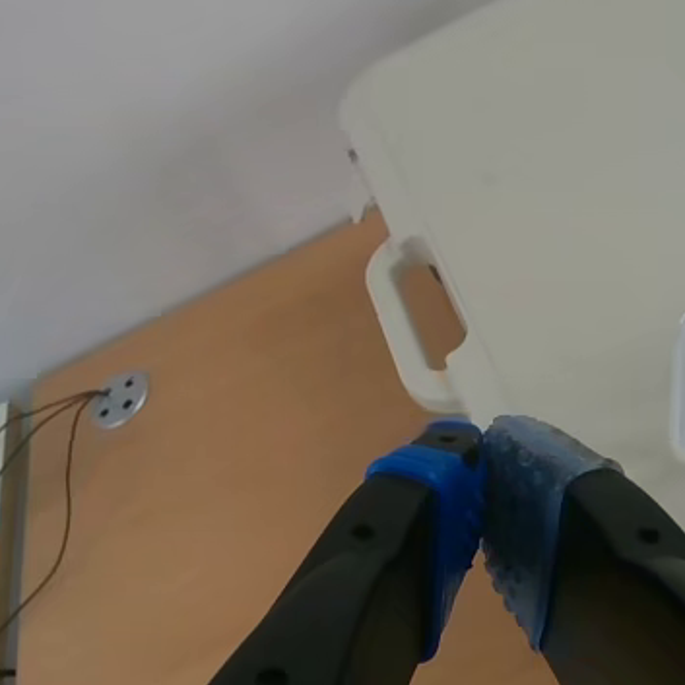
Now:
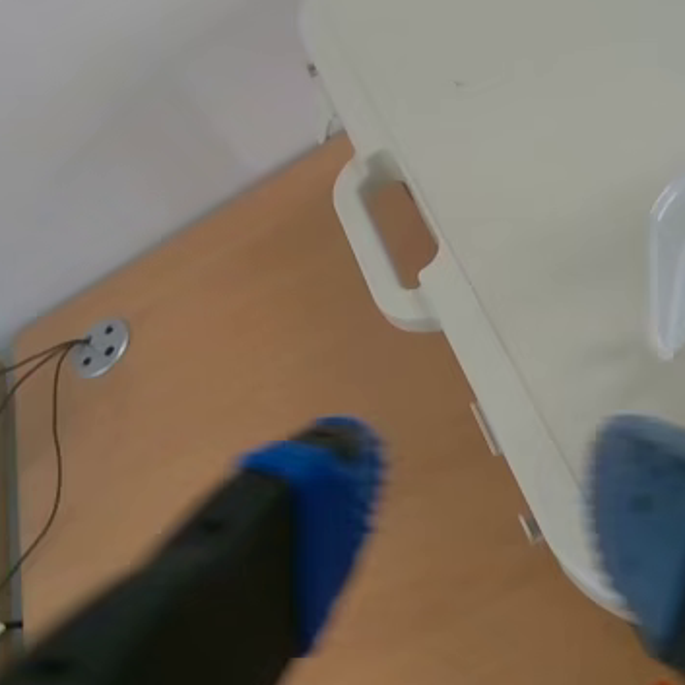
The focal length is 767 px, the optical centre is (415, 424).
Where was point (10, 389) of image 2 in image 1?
[26, 434]
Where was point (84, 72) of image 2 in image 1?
[131, 139]
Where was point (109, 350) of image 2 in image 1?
[127, 403]
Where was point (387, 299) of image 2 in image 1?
[413, 379]
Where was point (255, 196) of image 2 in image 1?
[283, 265]
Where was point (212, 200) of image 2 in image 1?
[241, 265]
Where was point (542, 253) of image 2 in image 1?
[567, 348]
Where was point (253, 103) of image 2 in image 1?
[289, 177]
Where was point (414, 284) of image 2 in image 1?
[441, 366]
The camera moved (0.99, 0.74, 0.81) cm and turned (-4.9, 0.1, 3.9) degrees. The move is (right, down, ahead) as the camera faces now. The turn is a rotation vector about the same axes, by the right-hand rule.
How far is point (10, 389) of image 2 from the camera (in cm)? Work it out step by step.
In image 1: (26, 434)
Lens distortion: small
Without the rotation = (26, 434) rotated by (4.9, -0.1, -3.9) degrees = (23, 395)
Parallax in x = 23 − 10 = 13 px
Pixels from centre = 23 − 415 = -392 px
Depth = (focal length × move right − pixels from centre × move ahead) / parallax = (767 × 0.99 − (-392) × 0.81) / 13 = (759.33 − (-317.52)) / 13 = 1076.85 / 13 = 82.8 cm
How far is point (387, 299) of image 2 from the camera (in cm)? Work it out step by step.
In image 1: (413, 379)
Lens distortion: small
Without the rotation = (413, 379) rotated by (4.9, -0.1, -3.9) degrees = (406, 313)
Parallax in x = 406 − 387 = 19 px
Pixels from centre = 406 − 415 = -9 px
Depth = (focal length × move right − pixels from centre × move ahead) / parallax = (767 × 0.99 − (-9) × 0.81) / 19 = (759.33 − (-7.29)) / 19 = 766.62 / 19 = 40.3 cm
